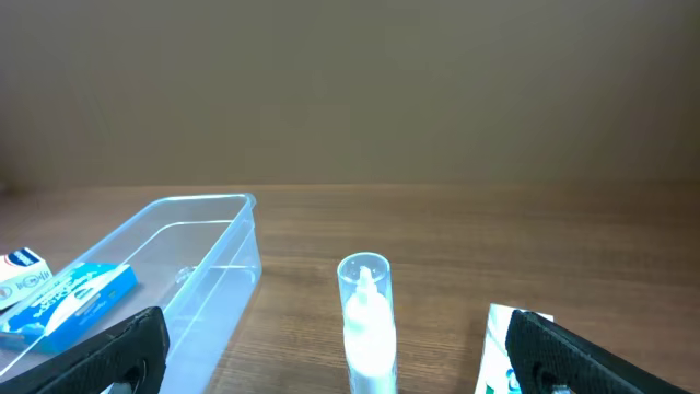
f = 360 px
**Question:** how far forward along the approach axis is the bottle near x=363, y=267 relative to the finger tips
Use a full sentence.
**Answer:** Ignoring sideways offset, the bottle near x=363, y=267 is ahead of the fingertips along the tool axis by 3.5 inches.

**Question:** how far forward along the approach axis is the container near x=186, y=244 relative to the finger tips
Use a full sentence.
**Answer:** Ignoring sideways offset, the container near x=186, y=244 is ahead of the fingertips along the tool axis by 11.5 inches.

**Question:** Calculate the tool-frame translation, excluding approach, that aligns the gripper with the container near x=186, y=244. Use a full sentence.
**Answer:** The alignment correction needed for the container near x=186, y=244 in the gripper's own frame is 7.7 inches to the left and 6.3 inches down.

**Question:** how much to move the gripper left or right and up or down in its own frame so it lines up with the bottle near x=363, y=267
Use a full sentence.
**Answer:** Aligning the claw with the bottle near x=363, y=267 in gripper coordinates takes 0.3 inches to the right and 1.8 inches down.

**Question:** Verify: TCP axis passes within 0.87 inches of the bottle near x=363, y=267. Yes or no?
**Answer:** no

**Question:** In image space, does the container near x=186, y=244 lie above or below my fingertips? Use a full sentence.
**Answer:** In the photo, the container near x=186, y=244 is above the fingertips.

